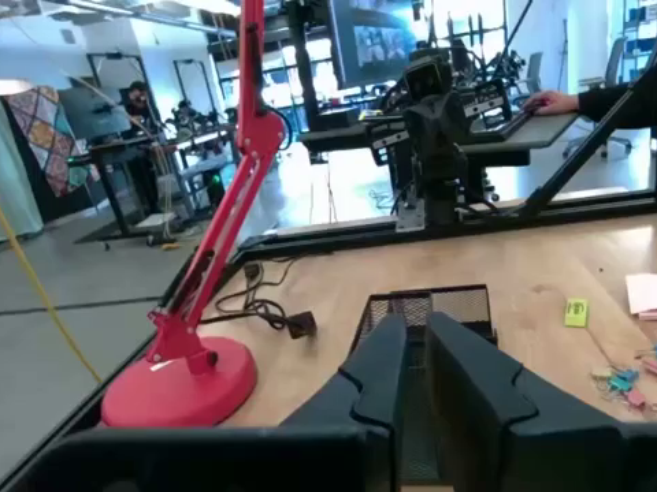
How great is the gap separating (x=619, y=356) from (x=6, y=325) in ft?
11.96

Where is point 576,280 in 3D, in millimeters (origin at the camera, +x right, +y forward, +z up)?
(306, 519, -43)

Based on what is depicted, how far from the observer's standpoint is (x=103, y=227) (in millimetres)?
5060

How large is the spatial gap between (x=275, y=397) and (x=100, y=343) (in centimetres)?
248.6

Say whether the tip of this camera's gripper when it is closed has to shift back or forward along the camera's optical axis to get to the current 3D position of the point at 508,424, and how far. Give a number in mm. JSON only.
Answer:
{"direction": "back", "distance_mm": 53}

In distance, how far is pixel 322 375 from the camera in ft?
1.49

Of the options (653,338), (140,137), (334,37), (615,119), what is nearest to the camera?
(653,338)

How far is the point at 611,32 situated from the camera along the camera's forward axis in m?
3.55

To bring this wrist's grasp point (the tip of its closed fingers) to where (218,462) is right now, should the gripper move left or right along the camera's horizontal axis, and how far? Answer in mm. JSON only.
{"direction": "left", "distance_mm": 29}

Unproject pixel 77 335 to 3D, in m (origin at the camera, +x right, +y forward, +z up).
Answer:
(-1.472, 2.733, -0.530)

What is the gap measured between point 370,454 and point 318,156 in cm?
153.4

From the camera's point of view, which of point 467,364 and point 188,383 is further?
point 188,383

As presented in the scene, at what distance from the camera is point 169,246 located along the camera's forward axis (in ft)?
13.44

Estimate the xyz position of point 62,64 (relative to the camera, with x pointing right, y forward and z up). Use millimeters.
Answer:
(-2906, 5130, 1990)

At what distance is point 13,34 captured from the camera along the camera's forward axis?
5.00 meters

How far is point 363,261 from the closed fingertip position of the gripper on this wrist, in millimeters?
609

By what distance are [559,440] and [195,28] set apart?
5861 millimetres

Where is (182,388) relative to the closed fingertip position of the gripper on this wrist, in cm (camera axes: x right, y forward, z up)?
(-15.8, 32.5, -11.6)

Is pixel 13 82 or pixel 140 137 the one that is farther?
pixel 13 82

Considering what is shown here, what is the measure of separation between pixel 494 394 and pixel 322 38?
4.660ft

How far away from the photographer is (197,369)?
0.45m

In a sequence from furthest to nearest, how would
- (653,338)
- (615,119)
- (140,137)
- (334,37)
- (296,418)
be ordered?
(140,137) > (334,37) > (615,119) > (653,338) > (296,418)

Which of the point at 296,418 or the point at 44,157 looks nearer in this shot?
the point at 296,418

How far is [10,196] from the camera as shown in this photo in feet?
16.71

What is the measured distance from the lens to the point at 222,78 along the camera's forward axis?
5.06 m

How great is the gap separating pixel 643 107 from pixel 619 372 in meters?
0.50

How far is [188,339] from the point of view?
43.7 cm
